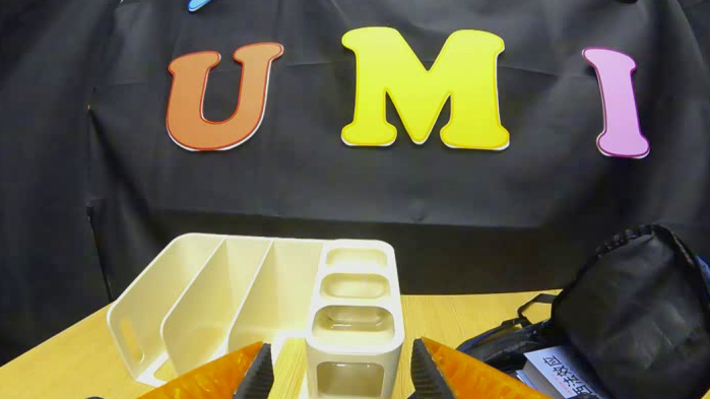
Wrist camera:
Where along the depth axis is the white book at (557, 372), counting from the camera?
1: 2 inches
2: 1 inch
3: 5 inches
4: 10 inches
-> 4: 10 inches
Tell me how far into the scene point (78, 222) sits, measured from the camera.
1: 45 inches
2: 25 inches
-> 2: 25 inches
Could you estimate how far the white bookshelf at (247, 309) is from the camera?
1: 27 inches
2: 14 inches
-> 2: 14 inches
What depth would a depth sensor at the camera report for point (582, 108)?
1: 21 inches
2: 5 inches
3: 13 inches
4: 8 inches
-> 1: 21 inches
I need the actual distance from the white book at (557, 372) to the white bookshelf at (247, 309), not the on-screen one.
1: 15 inches
2: 7 inches
-> 1: 15 inches
Identify whichever of point (559, 279) and point (334, 382) lies farther from the camera.
1: point (559, 279)
2: point (334, 382)
-> 1: point (559, 279)
